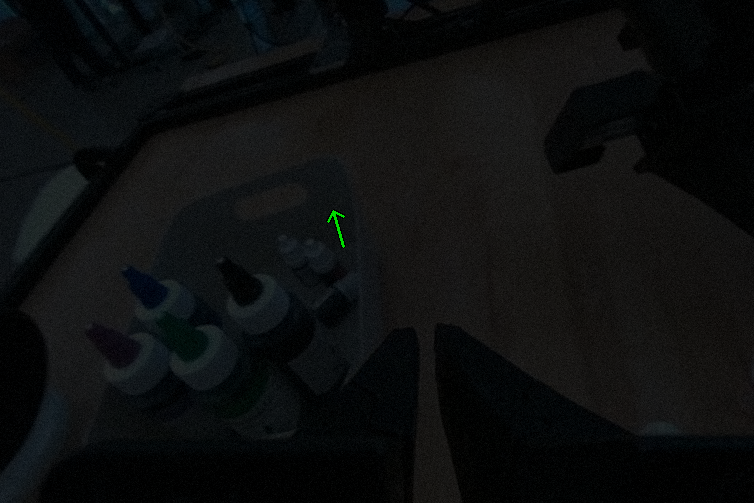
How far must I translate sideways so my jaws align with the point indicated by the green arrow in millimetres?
left by 44 mm
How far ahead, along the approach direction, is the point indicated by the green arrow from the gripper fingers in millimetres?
about 235 mm
